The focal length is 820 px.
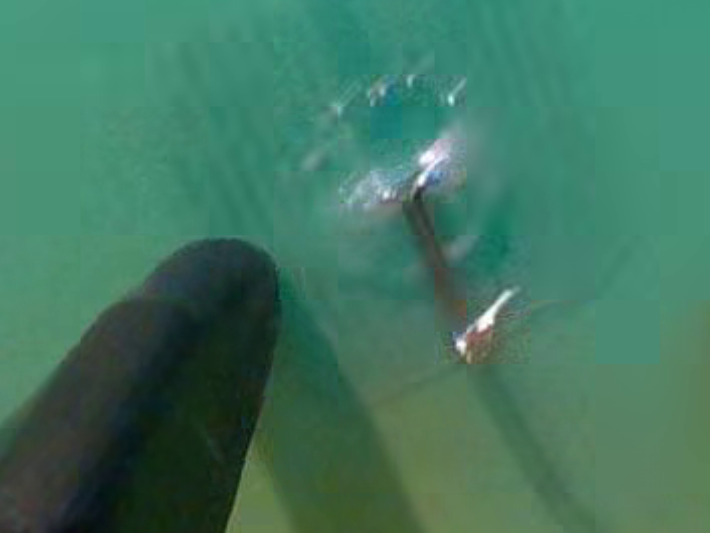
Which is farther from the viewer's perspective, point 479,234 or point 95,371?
point 479,234

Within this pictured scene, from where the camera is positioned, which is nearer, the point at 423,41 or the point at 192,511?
the point at 192,511

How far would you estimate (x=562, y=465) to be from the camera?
0.131 metres

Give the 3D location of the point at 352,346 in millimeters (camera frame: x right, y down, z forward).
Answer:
(0, 11, 116)

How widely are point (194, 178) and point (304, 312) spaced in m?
0.023

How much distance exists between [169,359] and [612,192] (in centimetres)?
6.9

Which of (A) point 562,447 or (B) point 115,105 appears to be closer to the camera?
(B) point 115,105

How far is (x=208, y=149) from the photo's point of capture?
10.3cm

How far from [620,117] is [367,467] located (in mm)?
63

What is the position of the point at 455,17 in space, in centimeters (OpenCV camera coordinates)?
(1.3, -3.2, 10.3)

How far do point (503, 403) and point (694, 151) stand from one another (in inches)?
1.88

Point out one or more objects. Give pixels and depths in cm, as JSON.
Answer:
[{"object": "small metal hook", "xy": [437, 252], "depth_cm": 11.3}]

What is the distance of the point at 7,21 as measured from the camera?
0.095 meters

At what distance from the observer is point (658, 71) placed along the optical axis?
0.361 feet

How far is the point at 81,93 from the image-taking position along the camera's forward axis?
0.099 metres

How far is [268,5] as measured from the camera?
0.324ft

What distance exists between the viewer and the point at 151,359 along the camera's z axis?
0.074m

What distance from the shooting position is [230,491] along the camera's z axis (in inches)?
3.53
